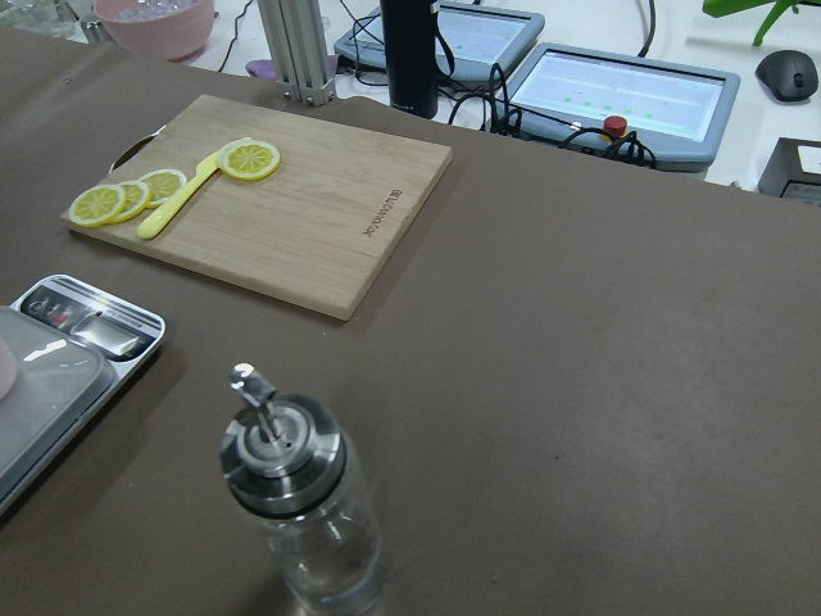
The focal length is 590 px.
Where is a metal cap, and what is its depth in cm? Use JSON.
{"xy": [284, 443], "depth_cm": 24.3}
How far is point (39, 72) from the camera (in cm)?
82.0
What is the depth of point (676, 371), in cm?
45.2
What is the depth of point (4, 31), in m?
0.912
